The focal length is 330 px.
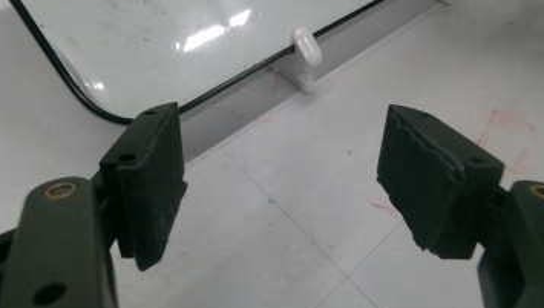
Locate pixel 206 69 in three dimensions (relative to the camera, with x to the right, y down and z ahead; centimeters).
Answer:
(-3.3, -4.2, 16.5)

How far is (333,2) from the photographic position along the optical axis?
205mm

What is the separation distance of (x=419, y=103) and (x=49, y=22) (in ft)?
0.666

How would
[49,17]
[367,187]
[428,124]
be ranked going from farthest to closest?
[367,187], [49,17], [428,124]

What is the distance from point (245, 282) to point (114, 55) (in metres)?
0.115

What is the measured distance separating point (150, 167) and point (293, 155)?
4.48 inches

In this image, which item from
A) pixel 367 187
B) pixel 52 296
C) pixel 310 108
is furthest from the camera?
pixel 310 108

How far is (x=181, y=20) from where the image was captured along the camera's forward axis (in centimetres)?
15.9

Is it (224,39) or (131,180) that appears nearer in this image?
(131,180)

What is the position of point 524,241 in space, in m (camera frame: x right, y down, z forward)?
(0.048, 0.017, 0.064)

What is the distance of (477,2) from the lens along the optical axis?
0.291 m

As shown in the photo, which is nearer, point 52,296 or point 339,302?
point 52,296

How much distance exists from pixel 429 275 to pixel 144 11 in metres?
0.177

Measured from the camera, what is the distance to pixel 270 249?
0.500 ft

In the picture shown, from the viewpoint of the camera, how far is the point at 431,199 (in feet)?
0.284

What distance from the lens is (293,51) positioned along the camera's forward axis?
0.190 m

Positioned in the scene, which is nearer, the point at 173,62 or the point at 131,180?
the point at 131,180

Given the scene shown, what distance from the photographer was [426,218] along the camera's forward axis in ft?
0.291

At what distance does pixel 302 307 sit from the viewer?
0.456ft

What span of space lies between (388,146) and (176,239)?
0.101m

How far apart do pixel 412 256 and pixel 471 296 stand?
2.8 centimetres

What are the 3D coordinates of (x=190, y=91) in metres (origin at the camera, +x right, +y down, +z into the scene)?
(-0.039, -0.030, 0.161)

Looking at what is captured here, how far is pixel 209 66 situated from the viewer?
166mm
